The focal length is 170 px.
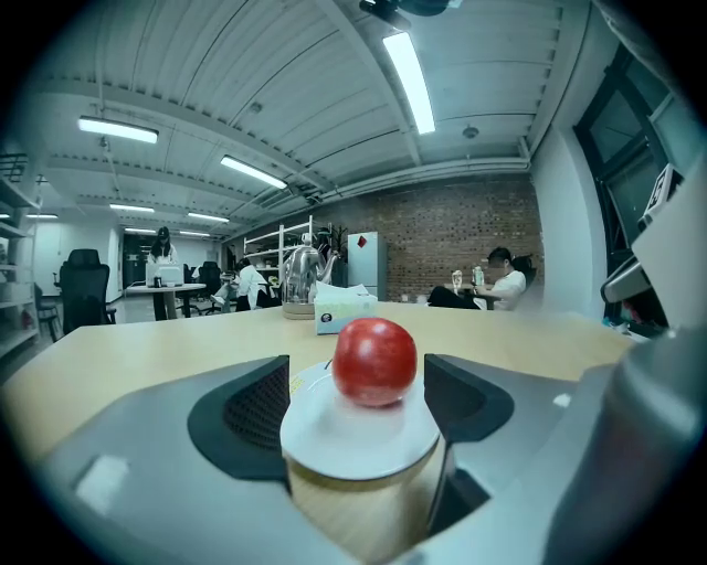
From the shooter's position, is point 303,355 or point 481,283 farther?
point 481,283

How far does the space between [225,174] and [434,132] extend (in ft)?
12.255

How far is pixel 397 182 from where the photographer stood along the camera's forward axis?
2.653 metres

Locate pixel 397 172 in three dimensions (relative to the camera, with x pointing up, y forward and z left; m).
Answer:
(1.719, 2.385, -0.656)

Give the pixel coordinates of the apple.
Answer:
[373,362]

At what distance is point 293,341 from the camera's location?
286 mm

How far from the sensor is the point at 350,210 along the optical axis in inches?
130.24

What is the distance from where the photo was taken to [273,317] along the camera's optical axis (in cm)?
44.2

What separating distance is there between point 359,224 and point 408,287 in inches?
60.83

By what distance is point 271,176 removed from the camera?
2.297 meters

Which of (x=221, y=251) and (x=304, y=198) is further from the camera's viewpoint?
(x=221, y=251)

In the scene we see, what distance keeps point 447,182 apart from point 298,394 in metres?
3.269

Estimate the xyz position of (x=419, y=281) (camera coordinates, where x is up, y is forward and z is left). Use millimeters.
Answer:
(-48, 2727, -1065)

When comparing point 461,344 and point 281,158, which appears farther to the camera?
point 281,158

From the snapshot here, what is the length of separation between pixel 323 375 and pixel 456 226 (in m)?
2.923

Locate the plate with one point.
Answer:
[357, 443]

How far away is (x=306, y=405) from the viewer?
0.125 meters

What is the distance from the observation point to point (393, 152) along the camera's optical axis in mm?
2299

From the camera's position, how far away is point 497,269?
1.300m
